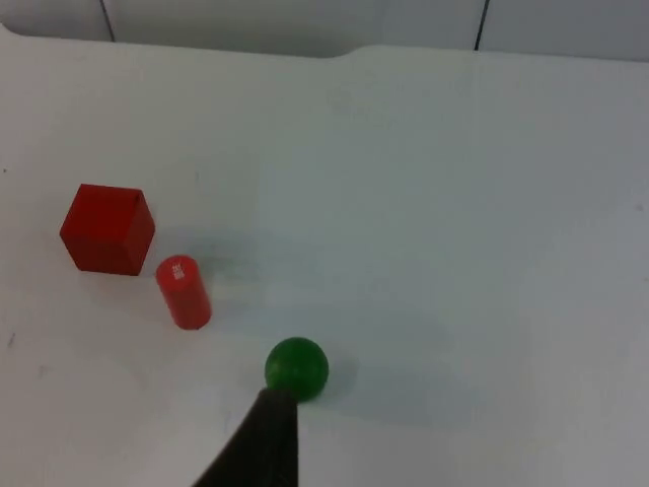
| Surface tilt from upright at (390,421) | 90° |
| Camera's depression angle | 53° |
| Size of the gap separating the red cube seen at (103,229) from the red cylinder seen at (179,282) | 4.5 centimetres |
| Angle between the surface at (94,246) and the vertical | 1° |
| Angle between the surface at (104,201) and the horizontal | 1° |
